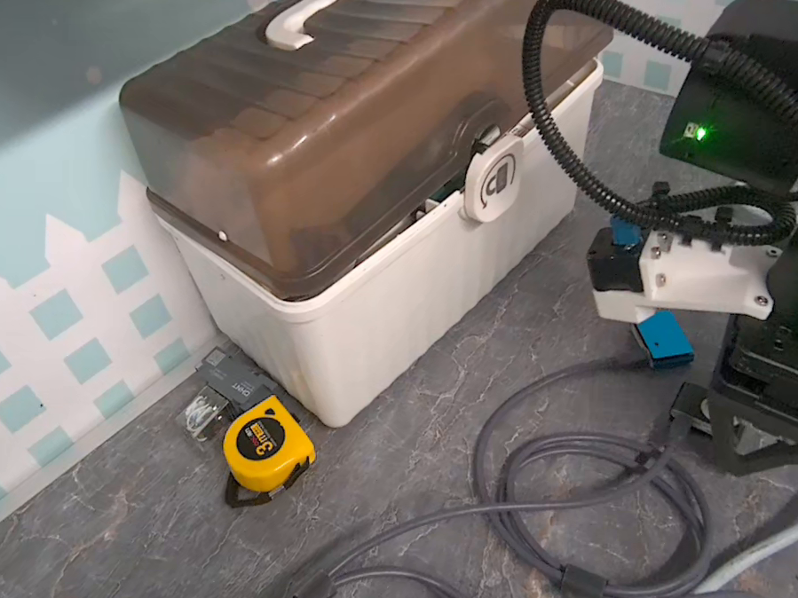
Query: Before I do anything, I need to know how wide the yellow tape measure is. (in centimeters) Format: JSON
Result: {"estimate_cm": 5.7}
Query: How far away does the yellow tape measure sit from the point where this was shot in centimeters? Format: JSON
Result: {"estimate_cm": 41.3}
